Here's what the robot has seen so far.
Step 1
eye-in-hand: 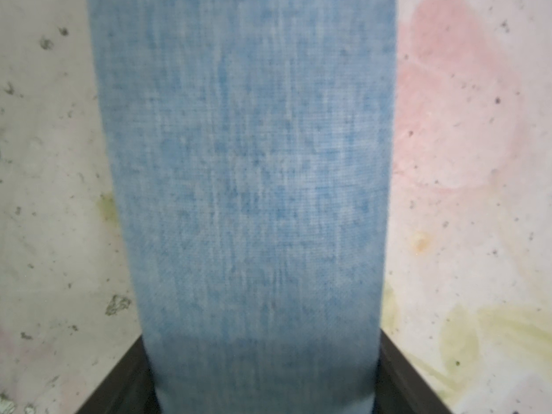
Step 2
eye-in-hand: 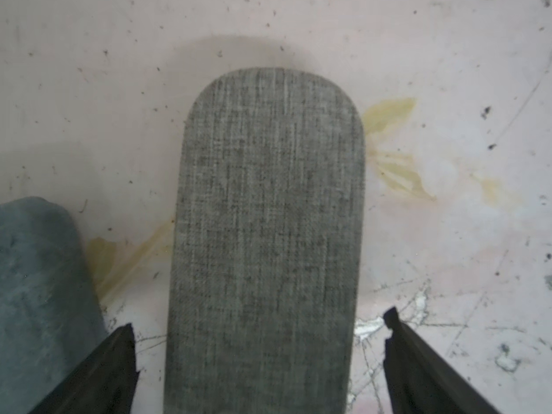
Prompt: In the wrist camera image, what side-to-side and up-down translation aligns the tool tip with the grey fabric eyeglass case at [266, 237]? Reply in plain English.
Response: 0.1 centimeters right and 3.2 centimeters up to line up with the grey fabric eyeglass case at [266, 237].

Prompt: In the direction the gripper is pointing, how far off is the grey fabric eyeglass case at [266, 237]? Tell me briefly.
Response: The grey fabric eyeglass case at [266, 237]: 1.0 centimeters.

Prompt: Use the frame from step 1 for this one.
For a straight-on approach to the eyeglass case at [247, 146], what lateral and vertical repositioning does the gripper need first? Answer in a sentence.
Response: Move the gripper 0.3 centimeters left and 6.6 centimeters up.

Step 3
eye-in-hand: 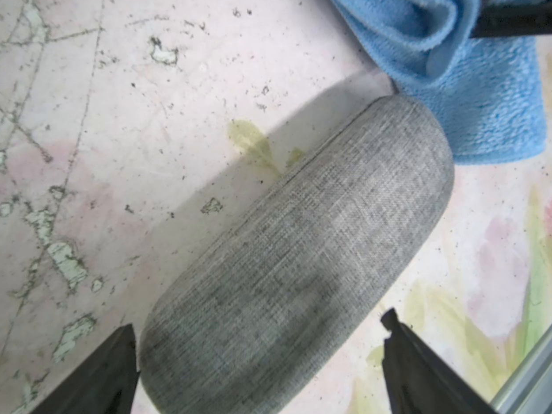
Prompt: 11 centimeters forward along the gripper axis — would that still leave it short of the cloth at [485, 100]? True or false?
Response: false

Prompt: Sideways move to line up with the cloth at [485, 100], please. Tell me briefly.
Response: About 10.0 centimeters right, I think.

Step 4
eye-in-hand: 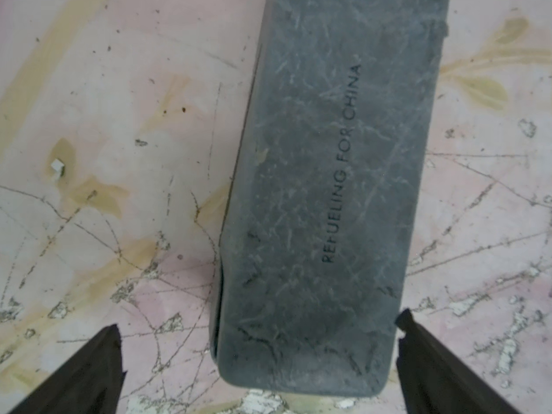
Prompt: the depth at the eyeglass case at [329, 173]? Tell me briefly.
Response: 10.5 centimeters from the camera.

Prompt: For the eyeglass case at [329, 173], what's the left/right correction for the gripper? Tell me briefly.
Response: Just about 2.4 centimeters right.

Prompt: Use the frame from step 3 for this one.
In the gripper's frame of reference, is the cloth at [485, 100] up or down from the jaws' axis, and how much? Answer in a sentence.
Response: Moving 5.6 centimeters up aligns it.

